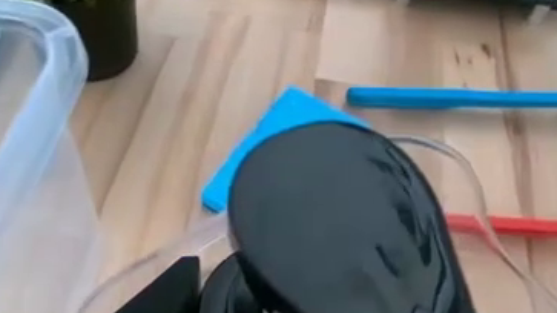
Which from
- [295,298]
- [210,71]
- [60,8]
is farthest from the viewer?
[210,71]

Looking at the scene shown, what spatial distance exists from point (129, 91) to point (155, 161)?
0.226 ft

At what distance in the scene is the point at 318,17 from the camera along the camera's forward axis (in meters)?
0.421

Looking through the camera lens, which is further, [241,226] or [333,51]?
[333,51]

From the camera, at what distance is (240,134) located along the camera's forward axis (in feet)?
1.121

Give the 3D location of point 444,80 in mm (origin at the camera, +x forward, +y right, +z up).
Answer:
(386, 121, 55)

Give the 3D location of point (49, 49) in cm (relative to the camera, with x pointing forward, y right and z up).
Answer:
(16.8, -8.0, 3.7)

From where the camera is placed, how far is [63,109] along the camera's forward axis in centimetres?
15.9

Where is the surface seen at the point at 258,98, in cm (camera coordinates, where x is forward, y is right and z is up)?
(36.2, -1.5, 4.1)

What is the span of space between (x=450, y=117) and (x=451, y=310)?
1.063 feet

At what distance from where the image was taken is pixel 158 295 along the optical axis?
8.0cm

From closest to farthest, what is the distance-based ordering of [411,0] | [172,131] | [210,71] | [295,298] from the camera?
[295,298], [172,131], [210,71], [411,0]

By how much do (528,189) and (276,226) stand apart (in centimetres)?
31.4

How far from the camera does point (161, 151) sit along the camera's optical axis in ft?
1.078

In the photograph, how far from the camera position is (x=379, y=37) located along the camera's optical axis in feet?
1.348

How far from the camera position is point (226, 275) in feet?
0.303

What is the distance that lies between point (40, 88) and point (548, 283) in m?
0.284

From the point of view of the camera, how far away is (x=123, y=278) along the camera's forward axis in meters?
0.272

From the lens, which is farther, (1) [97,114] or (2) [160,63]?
(2) [160,63]

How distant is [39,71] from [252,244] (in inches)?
6.62

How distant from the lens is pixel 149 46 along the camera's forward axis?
0.389 meters

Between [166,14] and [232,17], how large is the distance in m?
0.055
